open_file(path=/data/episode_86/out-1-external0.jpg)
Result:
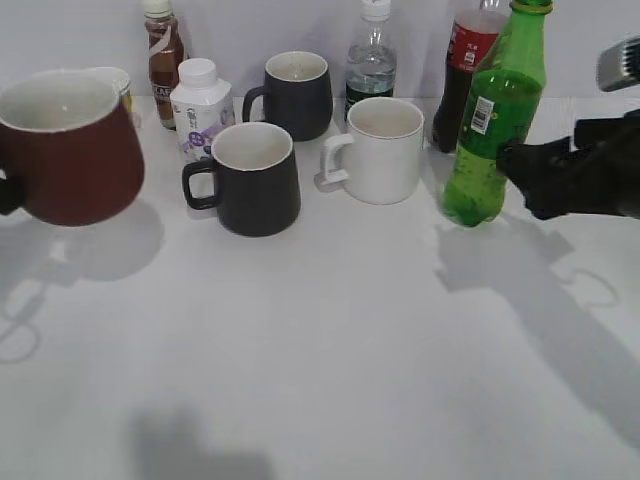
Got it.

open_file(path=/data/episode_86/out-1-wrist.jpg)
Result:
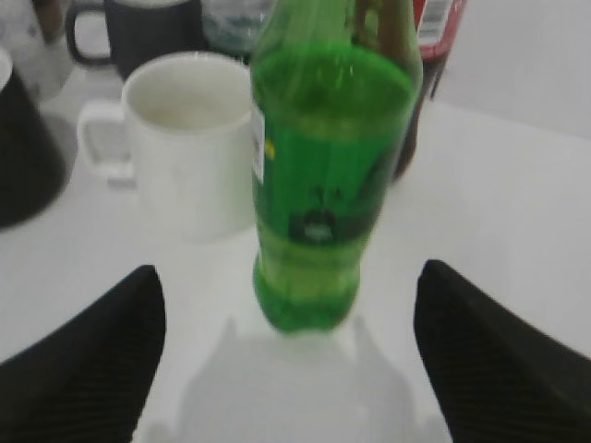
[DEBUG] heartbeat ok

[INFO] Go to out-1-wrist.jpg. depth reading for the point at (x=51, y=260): 0.268 metres
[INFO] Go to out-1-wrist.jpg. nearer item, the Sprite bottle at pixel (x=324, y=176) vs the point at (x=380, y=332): the Sprite bottle at pixel (x=324, y=176)
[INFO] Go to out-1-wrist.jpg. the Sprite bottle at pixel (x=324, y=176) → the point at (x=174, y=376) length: 0.143 metres
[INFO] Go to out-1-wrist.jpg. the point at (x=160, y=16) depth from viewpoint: 0.322 metres
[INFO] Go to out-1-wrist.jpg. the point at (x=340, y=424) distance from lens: 0.219 metres
